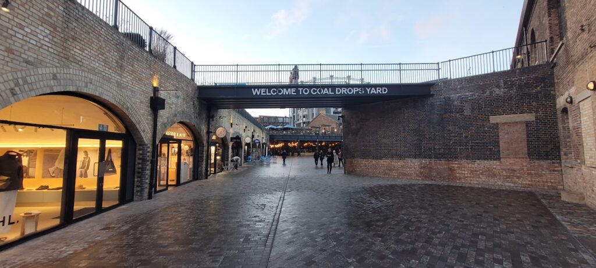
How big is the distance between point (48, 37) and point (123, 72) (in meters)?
2.25

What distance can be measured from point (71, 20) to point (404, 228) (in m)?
7.98

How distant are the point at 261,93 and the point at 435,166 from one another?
8653 mm

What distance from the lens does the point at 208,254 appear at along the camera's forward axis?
13.6 ft

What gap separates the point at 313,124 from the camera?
6888cm

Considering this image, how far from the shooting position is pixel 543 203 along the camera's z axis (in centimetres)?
732

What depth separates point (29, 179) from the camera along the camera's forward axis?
5086 millimetres

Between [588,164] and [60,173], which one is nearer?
[60,173]

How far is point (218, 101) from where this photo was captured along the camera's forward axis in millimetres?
13516

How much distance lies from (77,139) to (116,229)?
2333 millimetres

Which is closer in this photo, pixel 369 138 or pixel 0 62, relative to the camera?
pixel 0 62

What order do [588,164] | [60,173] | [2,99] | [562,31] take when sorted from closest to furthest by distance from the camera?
[2,99] → [60,173] → [588,164] → [562,31]

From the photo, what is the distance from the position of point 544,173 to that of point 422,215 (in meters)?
7.05

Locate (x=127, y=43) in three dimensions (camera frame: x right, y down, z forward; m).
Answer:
(-4.71, -2.51, 7.29)

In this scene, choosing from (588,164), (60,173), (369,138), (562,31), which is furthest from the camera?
(369,138)

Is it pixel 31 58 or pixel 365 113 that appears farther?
pixel 365 113

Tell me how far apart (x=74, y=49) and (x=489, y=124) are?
13.6 meters

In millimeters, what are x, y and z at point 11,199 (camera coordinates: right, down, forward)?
(-5176, 1190, 4762)

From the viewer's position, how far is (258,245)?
452cm

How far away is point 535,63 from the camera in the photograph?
37.4ft

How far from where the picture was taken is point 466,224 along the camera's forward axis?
551 cm

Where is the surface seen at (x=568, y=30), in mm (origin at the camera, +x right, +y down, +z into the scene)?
(7885, -3021, 7676)

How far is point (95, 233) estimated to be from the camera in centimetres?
511
